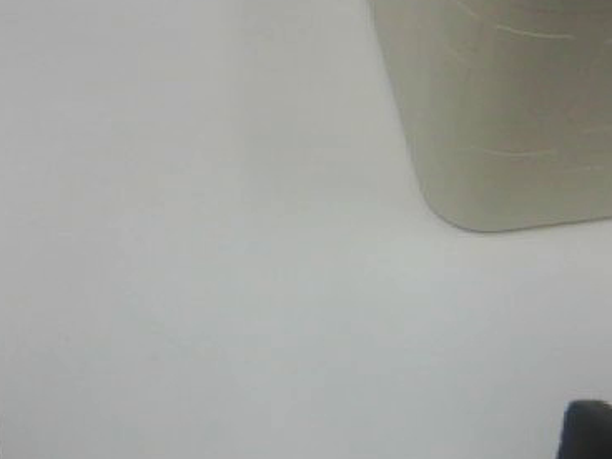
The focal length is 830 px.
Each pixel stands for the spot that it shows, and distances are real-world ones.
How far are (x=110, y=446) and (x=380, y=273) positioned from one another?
14.4 centimetres

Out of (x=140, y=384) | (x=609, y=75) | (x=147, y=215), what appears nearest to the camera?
(x=609, y=75)

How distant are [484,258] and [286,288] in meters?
0.095

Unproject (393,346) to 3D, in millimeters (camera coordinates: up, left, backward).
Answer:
(-52, -39, -370)

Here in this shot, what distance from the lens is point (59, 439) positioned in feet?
1.123

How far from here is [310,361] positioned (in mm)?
365

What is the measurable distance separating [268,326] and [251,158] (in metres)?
0.099

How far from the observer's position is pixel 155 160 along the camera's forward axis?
430 mm

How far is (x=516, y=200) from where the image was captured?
37.9 centimetres

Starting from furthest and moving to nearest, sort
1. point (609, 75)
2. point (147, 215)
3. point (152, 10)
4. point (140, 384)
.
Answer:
1. point (152, 10)
2. point (147, 215)
3. point (140, 384)
4. point (609, 75)

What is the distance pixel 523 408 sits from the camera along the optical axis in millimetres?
354

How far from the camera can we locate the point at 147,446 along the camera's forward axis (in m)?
0.341

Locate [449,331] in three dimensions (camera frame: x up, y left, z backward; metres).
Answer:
(-0.046, -0.064, -0.375)

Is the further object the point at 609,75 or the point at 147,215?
the point at 147,215

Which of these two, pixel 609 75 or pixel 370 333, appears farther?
pixel 370 333

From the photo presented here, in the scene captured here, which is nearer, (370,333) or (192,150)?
(370,333)

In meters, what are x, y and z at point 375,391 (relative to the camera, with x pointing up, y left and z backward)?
(-0.070, -0.030, -0.357)

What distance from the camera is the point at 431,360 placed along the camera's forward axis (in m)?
0.366

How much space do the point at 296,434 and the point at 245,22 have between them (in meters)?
0.255

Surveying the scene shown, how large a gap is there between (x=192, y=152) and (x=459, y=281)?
0.152 meters

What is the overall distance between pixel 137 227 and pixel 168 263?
0.027 metres

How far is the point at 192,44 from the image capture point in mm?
479

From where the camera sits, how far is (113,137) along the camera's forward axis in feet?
1.438
